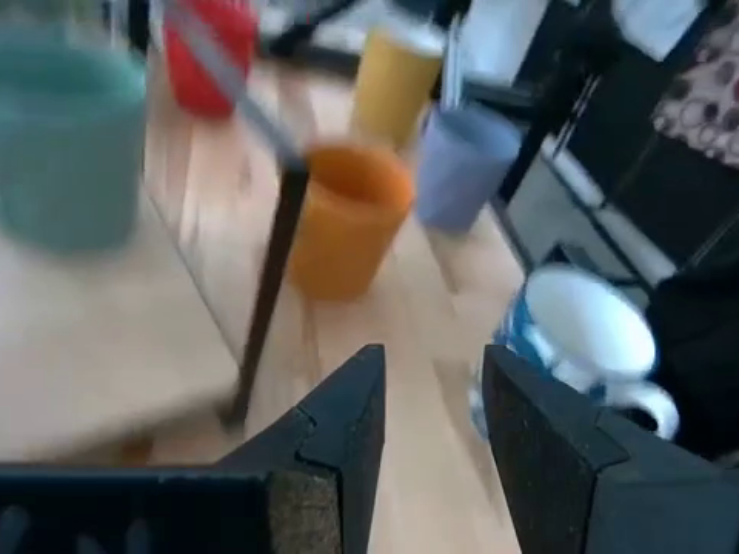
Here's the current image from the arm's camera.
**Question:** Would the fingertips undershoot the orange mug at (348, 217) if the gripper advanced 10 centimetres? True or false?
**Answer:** True.

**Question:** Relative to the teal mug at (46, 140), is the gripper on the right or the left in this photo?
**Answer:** Right.

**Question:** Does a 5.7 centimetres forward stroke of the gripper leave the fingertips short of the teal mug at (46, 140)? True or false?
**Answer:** True.

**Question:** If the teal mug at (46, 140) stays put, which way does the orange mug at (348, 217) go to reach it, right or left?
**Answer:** Left.

